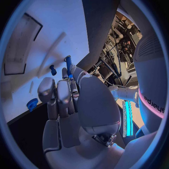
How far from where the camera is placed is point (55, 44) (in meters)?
0.07

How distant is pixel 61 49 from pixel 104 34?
0.20 m

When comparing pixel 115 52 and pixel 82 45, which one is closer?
pixel 82 45

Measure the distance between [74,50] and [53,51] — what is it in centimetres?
7.4

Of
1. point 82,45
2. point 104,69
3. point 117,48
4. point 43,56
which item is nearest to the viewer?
point 43,56

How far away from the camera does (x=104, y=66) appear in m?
1.36

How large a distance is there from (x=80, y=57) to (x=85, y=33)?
0.348 ft

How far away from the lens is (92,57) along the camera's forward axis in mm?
321

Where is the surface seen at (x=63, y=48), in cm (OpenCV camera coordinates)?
(-4.7, -7.0, 9.6)

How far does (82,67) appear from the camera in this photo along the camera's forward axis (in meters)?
0.35

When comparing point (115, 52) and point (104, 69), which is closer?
point (104, 69)

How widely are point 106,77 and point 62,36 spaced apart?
1523mm

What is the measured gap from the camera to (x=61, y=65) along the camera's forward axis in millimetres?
141

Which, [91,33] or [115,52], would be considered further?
[115,52]

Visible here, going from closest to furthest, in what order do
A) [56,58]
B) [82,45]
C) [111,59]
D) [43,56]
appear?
[43,56], [56,58], [82,45], [111,59]

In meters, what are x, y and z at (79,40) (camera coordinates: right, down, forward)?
(-0.010, -0.101, 0.115)

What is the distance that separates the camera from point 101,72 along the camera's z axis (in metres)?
1.41

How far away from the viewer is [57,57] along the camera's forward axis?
101 millimetres

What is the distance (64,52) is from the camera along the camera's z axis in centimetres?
10.9

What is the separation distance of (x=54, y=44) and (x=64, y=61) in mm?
65

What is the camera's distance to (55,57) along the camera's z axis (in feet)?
0.31

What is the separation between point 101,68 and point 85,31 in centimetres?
146.6

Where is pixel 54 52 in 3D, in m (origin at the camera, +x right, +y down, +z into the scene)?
(-0.063, -0.056, 0.082)
